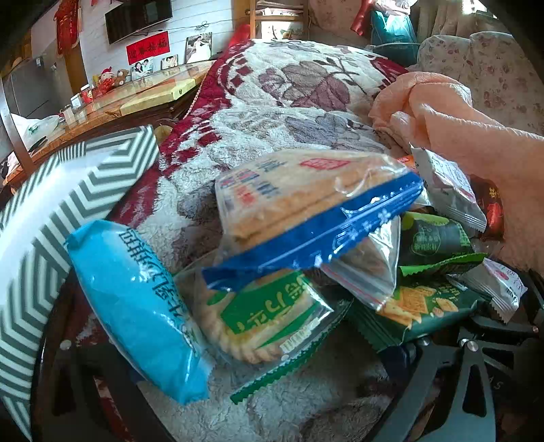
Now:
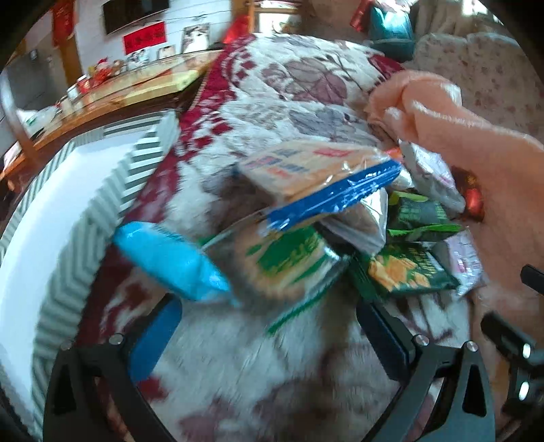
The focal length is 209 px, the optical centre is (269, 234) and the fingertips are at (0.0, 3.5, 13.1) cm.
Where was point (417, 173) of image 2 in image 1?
[434, 186]
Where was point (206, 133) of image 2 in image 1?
[191, 144]
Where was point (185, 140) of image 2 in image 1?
[169, 152]
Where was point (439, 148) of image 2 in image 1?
[454, 155]
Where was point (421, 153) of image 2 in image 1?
[437, 162]
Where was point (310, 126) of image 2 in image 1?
[308, 134]
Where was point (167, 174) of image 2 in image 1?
[145, 191]
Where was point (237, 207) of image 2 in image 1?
[210, 235]
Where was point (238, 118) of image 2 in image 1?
[228, 127]
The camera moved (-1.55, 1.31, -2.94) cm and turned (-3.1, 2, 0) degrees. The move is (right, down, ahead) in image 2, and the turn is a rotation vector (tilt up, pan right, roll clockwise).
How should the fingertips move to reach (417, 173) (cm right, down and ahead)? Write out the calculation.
In image 1: (434, 186)
Lens distortion: too large to triangulate
Depth ≈ 14.0 cm
Right of the camera ≈ 12.6 cm
Down from the camera ≈ -5.2 cm
From the fingertips = (right, down, depth) - fingertips = (12.6, -5.2, 14.0) - (0.0, 3.5, 13.1) = (12.6, -8.7, 0.9) cm
Is that point where the fingertips would close? no
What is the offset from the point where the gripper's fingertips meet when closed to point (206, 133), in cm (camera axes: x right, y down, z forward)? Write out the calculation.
In image 1: (191, 144)
Lens distortion: large, but it mostly cancels out here
Without the rotation = (191, 144) rotated by (3.1, -2, 0) degrees = (180, 129)
Parallax in x = 180 - 206 = -26 px
Pixels from centre = 180 - 269 = -89 px
Depth = (focal length × move right - pixels from centre × move ahead) / parallax = (209 × (-1.55) - (-89) × (-2.94)) / (-26) = (-323.95 - 261.66) / (-26) = -585.61 / (-26) = 22.5 cm
Right of the camera ≈ -7.7 cm
Down from the camera ≈ -12.4 cm
From the fingertips = (right, down, depth) - fingertips = (-7.7, -12.4, 22.5) - (0.0, 3.5, 13.1) = (-7.7, -15.9, 9.4) cm
Is that point where the fingertips would close? no
